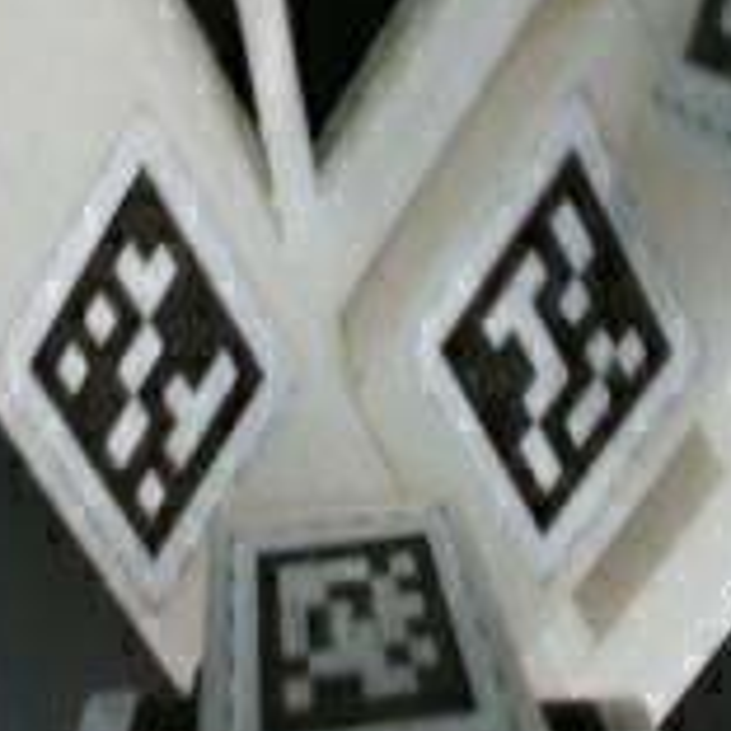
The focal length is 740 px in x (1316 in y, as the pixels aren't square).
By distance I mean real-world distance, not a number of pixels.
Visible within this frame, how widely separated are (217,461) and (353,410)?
0.055ft

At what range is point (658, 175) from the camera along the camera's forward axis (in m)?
0.086

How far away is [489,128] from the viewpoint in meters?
0.089

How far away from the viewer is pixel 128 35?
7.8 cm

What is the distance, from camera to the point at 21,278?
0.082 m

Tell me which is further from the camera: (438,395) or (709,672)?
(709,672)

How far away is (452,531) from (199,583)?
0.031 m

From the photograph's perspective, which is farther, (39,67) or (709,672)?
(709,672)

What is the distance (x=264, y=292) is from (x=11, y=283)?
0.094 feet

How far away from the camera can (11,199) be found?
0.263ft

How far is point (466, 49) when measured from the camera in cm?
9.0

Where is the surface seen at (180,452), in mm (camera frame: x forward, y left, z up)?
(88, 22, -6)

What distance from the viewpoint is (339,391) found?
0.089m

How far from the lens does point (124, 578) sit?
0.296ft

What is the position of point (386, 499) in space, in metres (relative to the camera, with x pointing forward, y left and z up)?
(0.092, -0.003, -0.009)

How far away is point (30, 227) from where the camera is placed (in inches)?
3.19

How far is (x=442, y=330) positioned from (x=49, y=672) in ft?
0.528

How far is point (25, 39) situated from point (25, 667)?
15.5 cm

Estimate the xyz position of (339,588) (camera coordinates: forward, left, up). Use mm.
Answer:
(74, 3, -13)
